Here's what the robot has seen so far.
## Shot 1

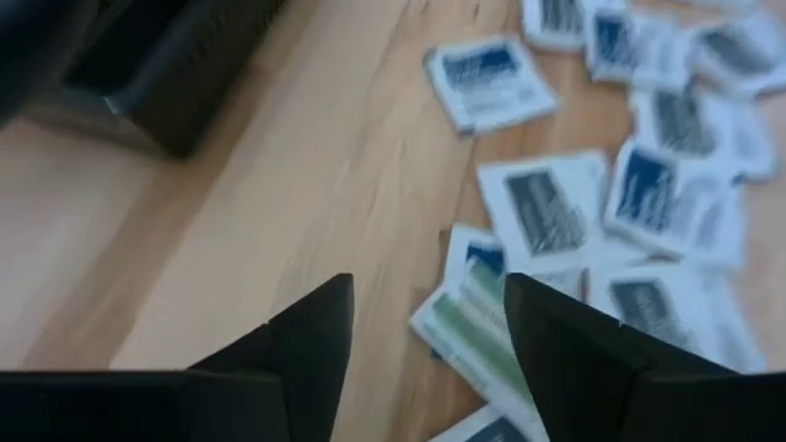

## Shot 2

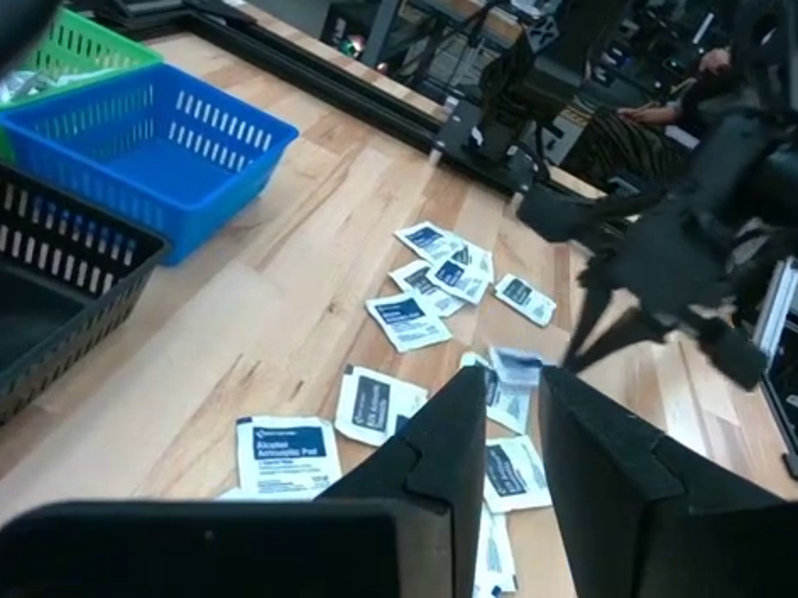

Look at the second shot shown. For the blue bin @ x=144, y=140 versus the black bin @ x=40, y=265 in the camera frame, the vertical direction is up.
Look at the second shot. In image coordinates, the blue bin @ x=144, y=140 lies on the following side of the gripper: left.
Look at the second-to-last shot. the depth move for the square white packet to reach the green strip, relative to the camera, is closer
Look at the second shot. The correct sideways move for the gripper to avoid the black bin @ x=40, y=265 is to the right.
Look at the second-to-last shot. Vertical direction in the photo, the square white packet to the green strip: down.
